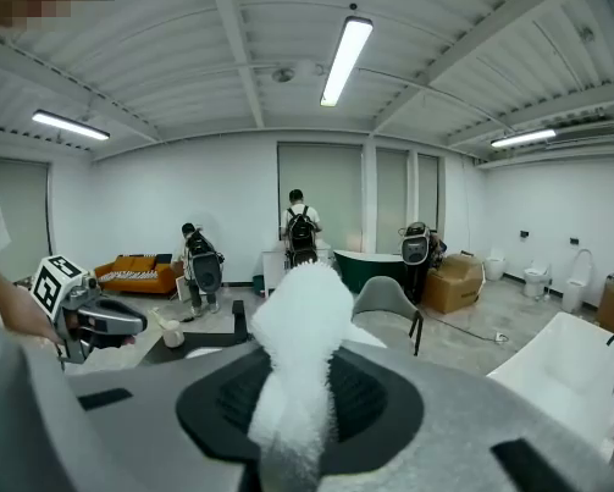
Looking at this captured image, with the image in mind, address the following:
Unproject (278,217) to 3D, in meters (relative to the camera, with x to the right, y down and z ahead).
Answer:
(-0.484, -0.486, 3.129)

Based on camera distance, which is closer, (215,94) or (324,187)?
(215,94)

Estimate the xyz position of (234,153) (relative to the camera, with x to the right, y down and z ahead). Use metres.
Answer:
(-1.232, -1.600, 2.844)

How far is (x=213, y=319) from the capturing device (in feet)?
7.00

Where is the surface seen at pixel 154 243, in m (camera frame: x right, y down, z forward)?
(-2.907, -0.046, 2.903)

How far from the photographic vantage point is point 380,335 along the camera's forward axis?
120.6 centimetres

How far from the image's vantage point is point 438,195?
339.0cm

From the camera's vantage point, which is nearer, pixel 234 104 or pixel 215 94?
pixel 215 94

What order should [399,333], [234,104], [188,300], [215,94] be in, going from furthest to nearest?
[188,300], [234,104], [215,94], [399,333]

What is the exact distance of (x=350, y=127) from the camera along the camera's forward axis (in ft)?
9.02

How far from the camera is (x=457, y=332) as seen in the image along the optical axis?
1.64m

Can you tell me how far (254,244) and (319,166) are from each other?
1800 mm

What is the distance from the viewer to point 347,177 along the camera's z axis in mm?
3224

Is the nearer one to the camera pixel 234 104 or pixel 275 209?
pixel 234 104

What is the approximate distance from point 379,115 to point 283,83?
1594 mm

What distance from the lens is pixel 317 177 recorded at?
3.17 metres

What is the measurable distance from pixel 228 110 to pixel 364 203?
107.26 inches

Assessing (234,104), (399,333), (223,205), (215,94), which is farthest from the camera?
(223,205)

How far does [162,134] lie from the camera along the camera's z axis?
2.43 metres

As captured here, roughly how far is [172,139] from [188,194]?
1037mm

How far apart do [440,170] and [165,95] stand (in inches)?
192.73

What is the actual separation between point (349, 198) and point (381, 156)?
3.427ft

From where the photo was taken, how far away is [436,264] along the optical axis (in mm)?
2384
